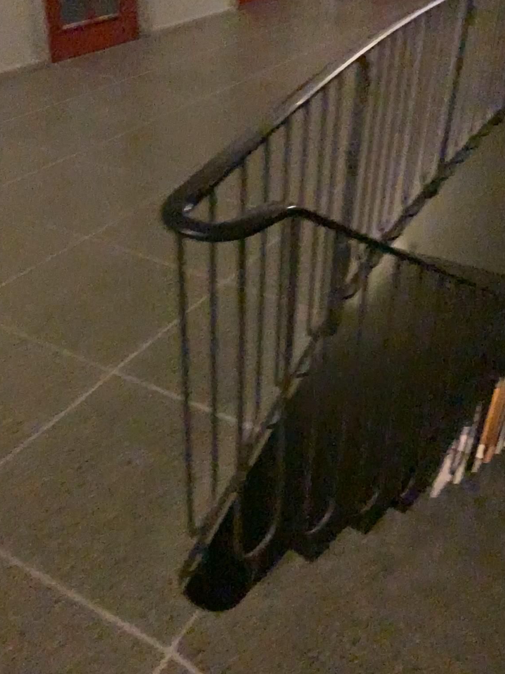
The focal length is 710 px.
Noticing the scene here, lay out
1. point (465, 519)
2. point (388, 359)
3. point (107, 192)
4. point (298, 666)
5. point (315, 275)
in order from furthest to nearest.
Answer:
point (107, 192) → point (465, 519) → point (315, 275) → point (388, 359) → point (298, 666)

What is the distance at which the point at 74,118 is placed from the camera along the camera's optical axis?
14.1 ft

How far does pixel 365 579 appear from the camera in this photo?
1.67 meters

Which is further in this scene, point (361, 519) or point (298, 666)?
point (361, 519)

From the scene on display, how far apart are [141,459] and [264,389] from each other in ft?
1.60

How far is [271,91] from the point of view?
4.77 meters

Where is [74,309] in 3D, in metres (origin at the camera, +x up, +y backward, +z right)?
(0.10, -2.52, -0.63)

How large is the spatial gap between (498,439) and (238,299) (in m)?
1.69

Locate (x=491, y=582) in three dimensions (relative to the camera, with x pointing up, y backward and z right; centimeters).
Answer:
(-67, -197, 65)

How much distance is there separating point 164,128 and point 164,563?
3068mm

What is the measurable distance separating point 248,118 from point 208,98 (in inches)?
19.8

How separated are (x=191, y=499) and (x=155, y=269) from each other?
1187 mm

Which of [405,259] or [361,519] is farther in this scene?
[361,519]

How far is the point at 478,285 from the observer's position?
232 centimetres

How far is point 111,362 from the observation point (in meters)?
2.27

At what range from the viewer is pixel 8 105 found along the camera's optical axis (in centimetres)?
446

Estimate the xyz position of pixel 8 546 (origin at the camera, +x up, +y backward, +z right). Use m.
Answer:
(-0.49, -1.67, -0.57)

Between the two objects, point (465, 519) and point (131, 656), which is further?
point (465, 519)

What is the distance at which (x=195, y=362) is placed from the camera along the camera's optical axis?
2255 mm

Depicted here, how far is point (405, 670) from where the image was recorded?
1.47m

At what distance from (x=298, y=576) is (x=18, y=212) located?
87.2 inches

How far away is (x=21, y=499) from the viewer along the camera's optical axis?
1.79 meters

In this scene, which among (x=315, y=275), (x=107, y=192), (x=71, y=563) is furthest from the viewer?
(x=107, y=192)
